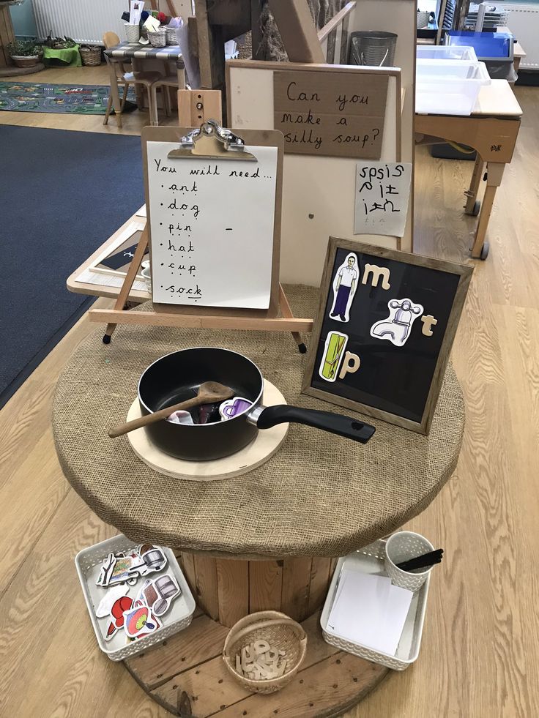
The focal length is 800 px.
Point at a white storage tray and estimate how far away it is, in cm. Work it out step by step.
Position in the image: (98, 592)
Edge pixels: (79, 551), (171, 634)
Size in the image = √((171 − 79)² + (634 − 551)²) = 124 px
True size ≈ 24.4 cm
Depth = focal length × true size ÷ size in the image = 800 × 24.4 ÷ 124 = 157.4 cm
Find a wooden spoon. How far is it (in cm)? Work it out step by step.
Position in the image: (202, 397)
Edge pixels: (108, 434), (228, 387)
Size in the image = √((228 − 108)² + (434 − 387)²) = 129 px
True size ≈ 19.5 cm
Depth = focal length × true size ÷ size in the image = 800 × 19.5 ÷ 129 = 120.9 cm
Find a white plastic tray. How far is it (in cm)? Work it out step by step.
Position in the image: (411, 623)
Edge pixels: (351, 553), (403, 669)
Size in the image = √((403 − 351)² + (669 − 553)²) = 127 px
True size ≈ 24.5 cm
Depth = focal length × true size ÷ size in the image = 800 × 24.5 ÷ 127 = 154.3 cm
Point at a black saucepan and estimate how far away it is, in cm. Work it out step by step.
Position in the image: (228, 432)
Edge pixels: (138, 391), (373, 430)
Size in the image = √((373 − 138)² + (430 − 391)²) = 238 px
True size ≈ 35.7 cm
Depth = focal length × true size ÷ size in the image = 800 × 35.7 ÷ 238 = 120.0 cm
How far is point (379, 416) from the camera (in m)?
1.264
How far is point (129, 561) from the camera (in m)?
1.653
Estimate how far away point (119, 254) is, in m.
1.973
